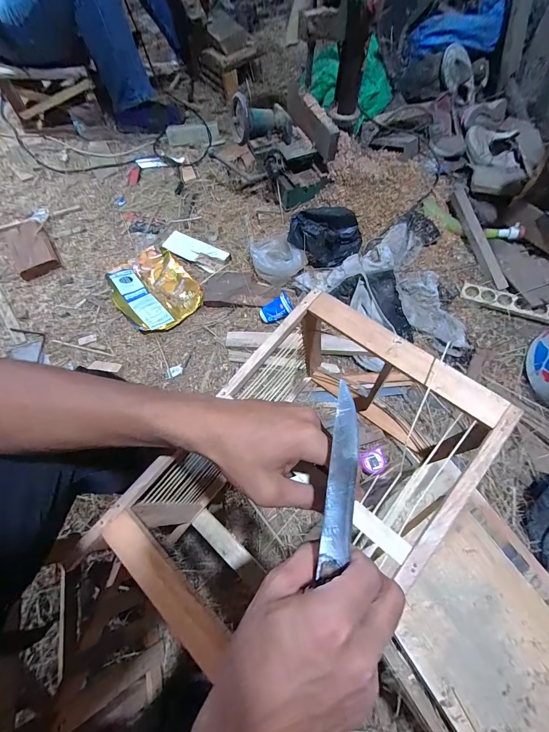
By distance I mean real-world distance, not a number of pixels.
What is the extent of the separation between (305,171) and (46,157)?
3.196ft

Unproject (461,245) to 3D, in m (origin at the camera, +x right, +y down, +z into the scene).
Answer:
(0.598, -0.386, 1.023)

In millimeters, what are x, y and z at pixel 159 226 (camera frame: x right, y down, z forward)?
(-389, -471, 1080)

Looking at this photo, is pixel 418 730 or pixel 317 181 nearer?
pixel 418 730

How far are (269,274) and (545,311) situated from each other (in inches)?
30.87

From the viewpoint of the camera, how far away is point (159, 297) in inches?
38.04

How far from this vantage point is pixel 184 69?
1437 mm

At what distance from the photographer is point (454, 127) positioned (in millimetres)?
1135

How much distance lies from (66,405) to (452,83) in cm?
167.9

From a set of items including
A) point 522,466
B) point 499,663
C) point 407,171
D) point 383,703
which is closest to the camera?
point 499,663

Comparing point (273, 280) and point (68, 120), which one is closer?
point (273, 280)

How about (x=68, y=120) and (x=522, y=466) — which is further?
(x=68, y=120)

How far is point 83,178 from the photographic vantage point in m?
1.155

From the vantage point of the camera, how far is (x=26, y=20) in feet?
3.044

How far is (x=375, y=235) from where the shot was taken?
97.8 centimetres

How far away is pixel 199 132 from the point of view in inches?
46.61

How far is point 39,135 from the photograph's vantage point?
1.234 m

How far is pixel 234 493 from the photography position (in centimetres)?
75.6

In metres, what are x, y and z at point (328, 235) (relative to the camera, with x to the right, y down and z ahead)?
(0.151, -0.368, 0.906)

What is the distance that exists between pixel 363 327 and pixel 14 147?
1606 millimetres

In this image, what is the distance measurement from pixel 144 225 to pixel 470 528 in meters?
1.177

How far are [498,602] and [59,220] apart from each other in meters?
1.449

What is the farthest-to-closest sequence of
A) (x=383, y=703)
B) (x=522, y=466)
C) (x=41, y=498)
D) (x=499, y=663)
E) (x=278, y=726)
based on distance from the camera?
(x=522, y=466), (x=383, y=703), (x=499, y=663), (x=41, y=498), (x=278, y=726)
